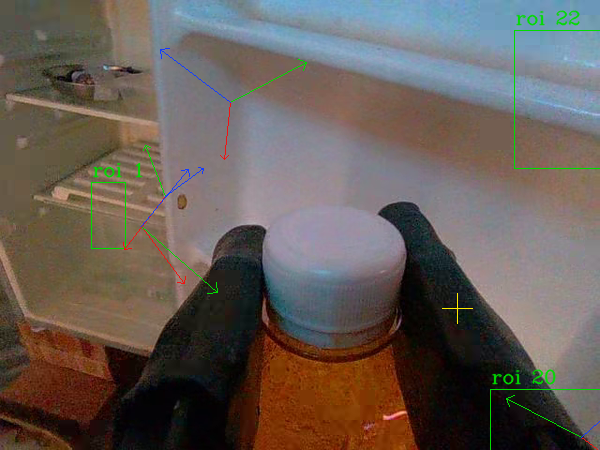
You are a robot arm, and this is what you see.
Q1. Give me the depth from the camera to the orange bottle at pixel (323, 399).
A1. 0.08 metres

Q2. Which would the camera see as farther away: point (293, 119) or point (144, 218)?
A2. point (144, 218)

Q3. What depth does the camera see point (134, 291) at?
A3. 0.78 metres

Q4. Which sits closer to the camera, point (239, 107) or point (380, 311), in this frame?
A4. point (380, 311)

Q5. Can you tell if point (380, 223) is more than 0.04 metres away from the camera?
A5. yes

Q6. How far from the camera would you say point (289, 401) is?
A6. 0.08 metres

